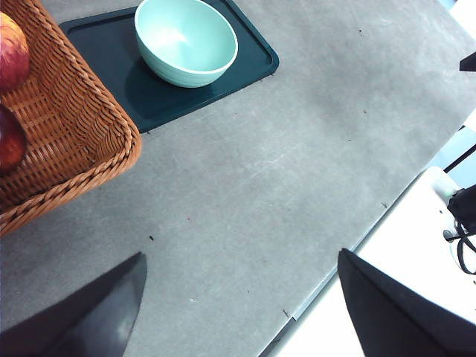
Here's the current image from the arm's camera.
Quick one: the red apple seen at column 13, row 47 relative to the gripper fingertips, in cm, axes x right, y down, z forward? -> (-19.9, -14.3, 16.8)
